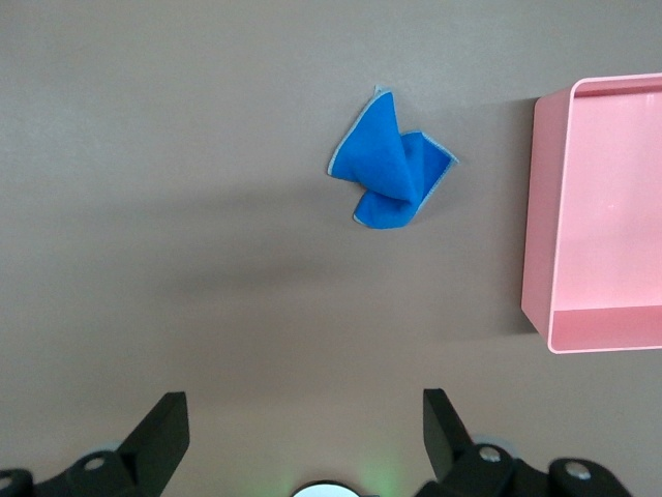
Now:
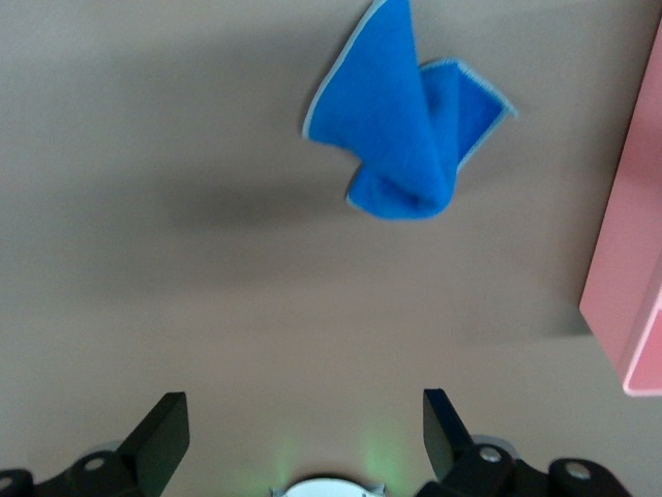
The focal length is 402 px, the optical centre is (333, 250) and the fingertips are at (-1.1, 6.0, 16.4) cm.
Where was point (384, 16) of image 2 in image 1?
[379, 103]
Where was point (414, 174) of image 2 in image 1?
[397, 185]
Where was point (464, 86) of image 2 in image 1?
[427, 146]
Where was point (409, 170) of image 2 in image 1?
[394, 182]
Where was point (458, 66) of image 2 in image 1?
[422, 134]
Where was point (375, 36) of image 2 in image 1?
[374, 113]
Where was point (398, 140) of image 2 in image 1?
[387, 166]
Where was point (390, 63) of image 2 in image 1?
[382, 127]
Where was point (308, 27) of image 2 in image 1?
[335, 109]
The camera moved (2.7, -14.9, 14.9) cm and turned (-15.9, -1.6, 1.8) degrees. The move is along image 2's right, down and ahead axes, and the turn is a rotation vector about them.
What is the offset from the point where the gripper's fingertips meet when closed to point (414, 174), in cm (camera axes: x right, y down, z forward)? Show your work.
In image 1: (397, 185)
Lens distortion: small
Without the rotation = (397, 185) rotated by (15.9, 1.6, -1.8) degrees = (411, 59)
Parallax in y = 59 − 174 = -115 px
Pixels from centre = 59 − 250 = -191 px
Depth = (focal length × move down − pixels from centre × move ahead) ÷ parallax = (402 × (-14.9) − (-191) × 14.9) ÷ (-115) = (-5989.8 − (-2845.9)) ÷ (-115) = -3143.9 ÷ (-115) = 27.3 cm
Right of the camera = (x − centre x) × depth ÷ focal length = (414 − 333) × 27.3 ÷ 402 = 5.5 cm
Down from the camera = (y − centre y) × depth ÷ focal length = (174 − 250) × 27.3 ÷ 402 = -5.2 cm
From the fingertips = (right, down, depth) − fingertips = (5.5, -5.2, 27.3) − (-1.1, 6.0, 16.4) = (6.6, -11.2, 10.9) cm
Would the fingertips close on that exact spot? no
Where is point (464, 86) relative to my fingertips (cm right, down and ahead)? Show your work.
In image 1: (427, 146)
Lens distortion: small
Without the rotation = (427, 146) rotated by (15.9, 1.6, -1.8) degrees = (446, 9)
Parallax in y = 9 − 86 = -77 px
Pixels from centre = 9 − 250 = -241 px
Depth = (focal length × move down − pixels from centre × move ahead) ÷ parallax = (402 × (-14.9) − (-241) × 14.9) ÷ (-77) = (-5989.8 − (-3590.9)) ÷ (-77) = -2398.9 ÷ (-77) = 31.2 cm
Right of the camera ≈ 10.3 cm
Down from the camera ≈ -12.8 cm
From the fingertips = (right, down, depth) − fingertips = (10.3, -12.8, 31.2) − (-1.1, 6.0, 16.4) = (11.4, -18.8, 14.8) cm
Would the fingertips close on that exact spot? no
